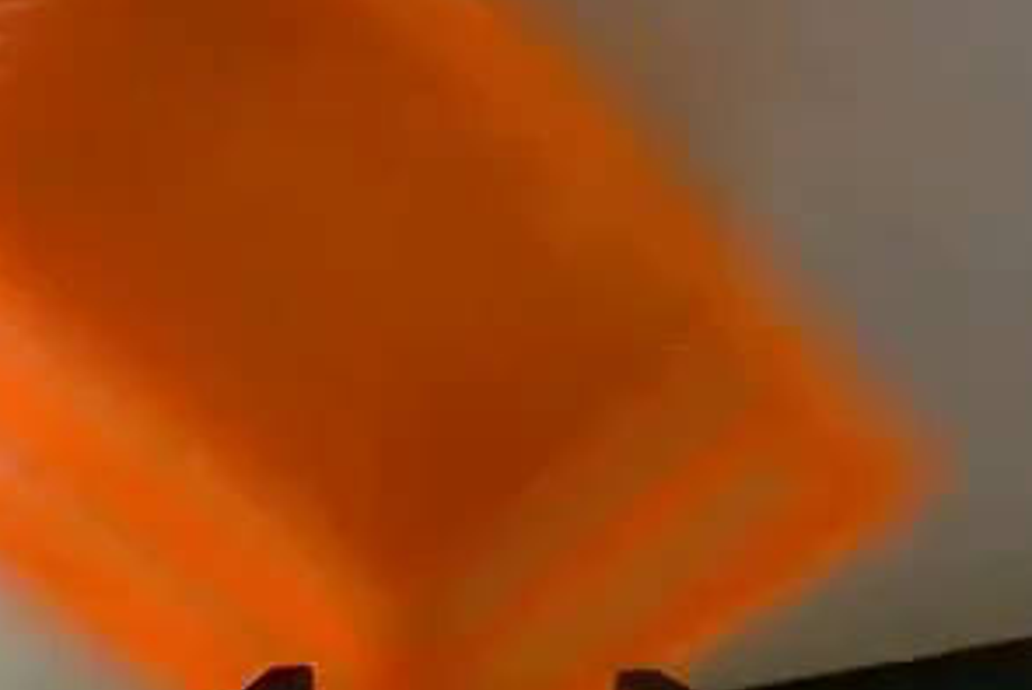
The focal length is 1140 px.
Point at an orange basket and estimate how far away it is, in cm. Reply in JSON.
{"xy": [201, 260], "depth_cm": 21.2}
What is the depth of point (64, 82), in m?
0.195
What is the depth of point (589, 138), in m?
0.194
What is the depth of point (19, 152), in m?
0.202
